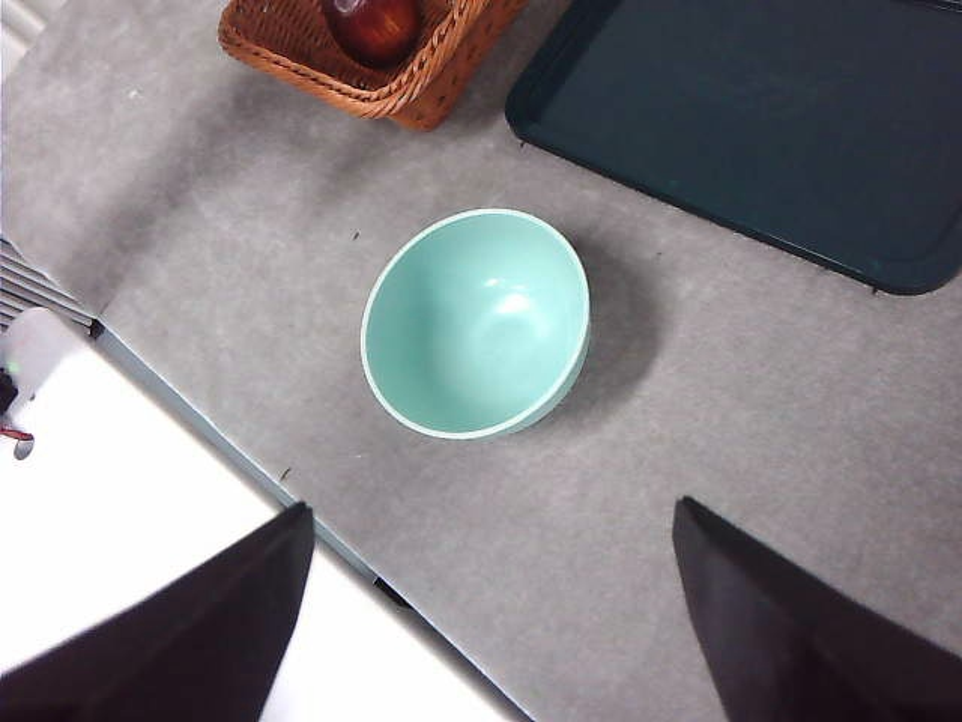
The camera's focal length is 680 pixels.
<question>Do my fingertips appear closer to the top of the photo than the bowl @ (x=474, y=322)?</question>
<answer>no</answer>
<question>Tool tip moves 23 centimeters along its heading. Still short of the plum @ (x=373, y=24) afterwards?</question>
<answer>yes</answer>
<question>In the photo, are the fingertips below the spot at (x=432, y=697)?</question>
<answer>no</answer>
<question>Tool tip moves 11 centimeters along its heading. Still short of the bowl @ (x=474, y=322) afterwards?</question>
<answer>yes</answer>
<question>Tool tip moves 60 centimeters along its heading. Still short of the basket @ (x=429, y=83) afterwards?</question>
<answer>no</answer>
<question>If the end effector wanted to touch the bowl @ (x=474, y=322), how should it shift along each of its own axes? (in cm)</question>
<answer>left by 1.1 centimeters, down by 4.7 centimeters, forward by 26.1 centimeters</answer>
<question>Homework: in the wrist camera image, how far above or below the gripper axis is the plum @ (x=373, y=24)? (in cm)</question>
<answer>up by 11.5 centimeters</answer>
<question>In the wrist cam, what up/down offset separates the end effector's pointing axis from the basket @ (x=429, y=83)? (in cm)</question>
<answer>up by 7.9 centimeters</answer>
